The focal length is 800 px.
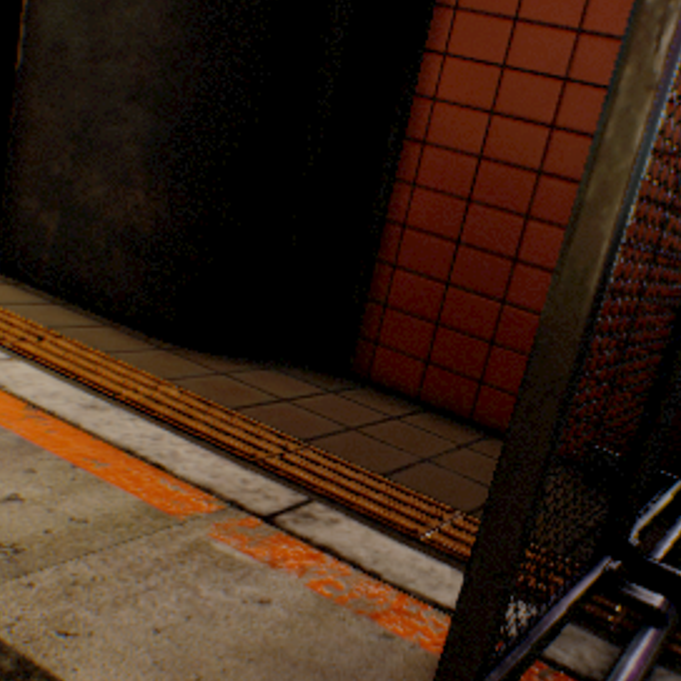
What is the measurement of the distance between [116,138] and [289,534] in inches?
94.8

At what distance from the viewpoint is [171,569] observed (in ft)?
6.34

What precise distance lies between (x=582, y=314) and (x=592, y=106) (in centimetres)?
245

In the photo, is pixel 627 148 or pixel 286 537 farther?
pixel 286 537

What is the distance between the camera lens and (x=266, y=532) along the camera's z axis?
7.28 feet

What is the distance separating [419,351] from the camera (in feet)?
12.4

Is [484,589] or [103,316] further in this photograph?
[103,316]

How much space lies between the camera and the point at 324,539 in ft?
7.26

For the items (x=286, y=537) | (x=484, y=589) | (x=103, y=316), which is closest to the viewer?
(x=484, y=589)

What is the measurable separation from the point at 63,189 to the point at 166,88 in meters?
0.79

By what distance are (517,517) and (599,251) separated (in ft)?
1.37

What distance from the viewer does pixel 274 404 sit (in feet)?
10.9

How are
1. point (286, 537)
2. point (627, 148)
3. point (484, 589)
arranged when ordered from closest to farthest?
point (627, 148) → point (484, 589) → point (286, 537)

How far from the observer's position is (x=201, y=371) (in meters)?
3.56

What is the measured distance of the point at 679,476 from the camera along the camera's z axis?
2.99 metres

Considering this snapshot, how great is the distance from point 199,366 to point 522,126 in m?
1.73

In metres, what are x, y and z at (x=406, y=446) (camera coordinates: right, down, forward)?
(0.28, 0.44, 3.15)

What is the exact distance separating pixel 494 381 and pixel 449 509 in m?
1.14

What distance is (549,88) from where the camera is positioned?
3.39 m

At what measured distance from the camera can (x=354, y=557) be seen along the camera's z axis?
2.14 meters

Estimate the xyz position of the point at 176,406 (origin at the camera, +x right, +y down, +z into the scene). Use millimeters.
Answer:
(-563, 259, 2982)

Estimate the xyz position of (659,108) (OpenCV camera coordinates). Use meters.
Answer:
(0.44, -0.31, 1.09)
